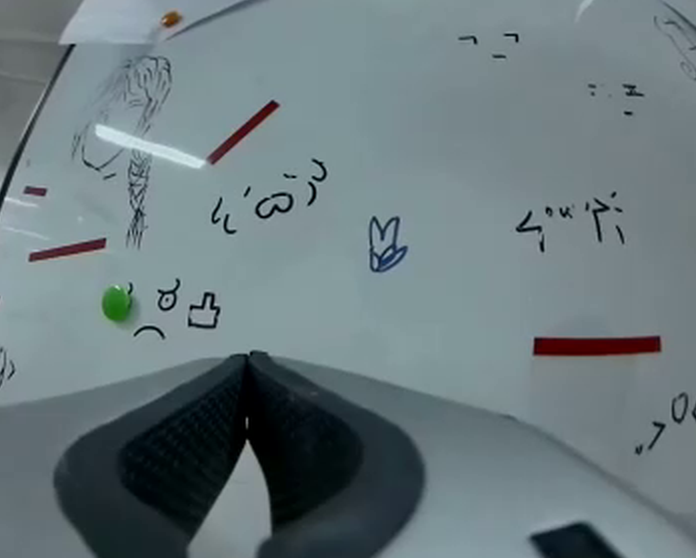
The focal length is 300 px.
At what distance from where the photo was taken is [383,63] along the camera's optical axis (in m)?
0.23

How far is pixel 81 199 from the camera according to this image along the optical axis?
22.5 centimetres

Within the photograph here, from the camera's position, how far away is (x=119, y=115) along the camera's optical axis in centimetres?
24.2

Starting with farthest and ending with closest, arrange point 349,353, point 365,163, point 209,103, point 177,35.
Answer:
point 177,35
point 209,103
point 365,163
point 349,353

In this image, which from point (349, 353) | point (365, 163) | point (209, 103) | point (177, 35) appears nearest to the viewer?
point (349, 353)

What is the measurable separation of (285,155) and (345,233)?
0.08m

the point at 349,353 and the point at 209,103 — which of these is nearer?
the point at 349,353

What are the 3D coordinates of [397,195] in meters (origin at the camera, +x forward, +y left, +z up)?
(0.207, -0.035, 0.056)

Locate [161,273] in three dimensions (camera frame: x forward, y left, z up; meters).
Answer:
(0.206, 0.143, -0.001)

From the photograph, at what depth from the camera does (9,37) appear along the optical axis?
43.22 inches

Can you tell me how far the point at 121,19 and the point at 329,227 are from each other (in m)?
0.47

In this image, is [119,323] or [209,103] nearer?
[119,323]

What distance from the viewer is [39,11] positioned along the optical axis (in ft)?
3.48

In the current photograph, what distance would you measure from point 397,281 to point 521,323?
81 mm

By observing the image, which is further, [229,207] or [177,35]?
[177,35]

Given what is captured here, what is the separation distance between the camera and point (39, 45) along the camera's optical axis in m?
1.37

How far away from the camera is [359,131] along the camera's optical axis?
218 millimetres

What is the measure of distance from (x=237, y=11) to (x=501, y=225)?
0.37m

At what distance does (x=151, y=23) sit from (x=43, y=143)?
0.25 meters

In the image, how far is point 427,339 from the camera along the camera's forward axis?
0.19 metres

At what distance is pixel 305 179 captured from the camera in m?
0.21

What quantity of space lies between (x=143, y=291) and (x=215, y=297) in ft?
0.22

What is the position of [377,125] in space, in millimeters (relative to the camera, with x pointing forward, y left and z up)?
(218, -27, 116)
